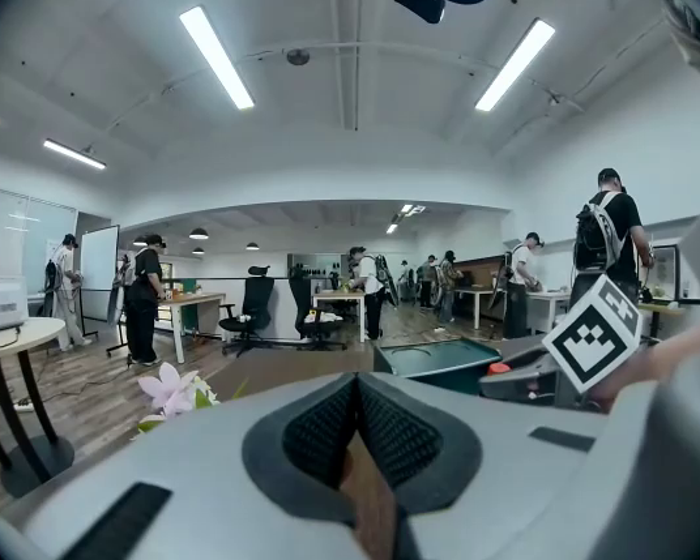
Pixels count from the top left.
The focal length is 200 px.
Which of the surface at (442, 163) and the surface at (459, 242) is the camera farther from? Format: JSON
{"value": "surface at (459, 242)"}
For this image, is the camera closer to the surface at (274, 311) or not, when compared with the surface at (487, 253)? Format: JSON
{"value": true}
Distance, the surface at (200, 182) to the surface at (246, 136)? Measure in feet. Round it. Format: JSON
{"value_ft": 4}
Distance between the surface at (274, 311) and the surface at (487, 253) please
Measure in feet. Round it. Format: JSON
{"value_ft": 14}
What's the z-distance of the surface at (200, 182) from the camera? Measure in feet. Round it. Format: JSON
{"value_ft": 9}
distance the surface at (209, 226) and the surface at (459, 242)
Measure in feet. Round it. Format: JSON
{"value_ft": 23}
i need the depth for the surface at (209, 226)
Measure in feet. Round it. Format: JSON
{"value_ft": 16}
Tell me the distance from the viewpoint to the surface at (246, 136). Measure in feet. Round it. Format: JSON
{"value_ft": 9}
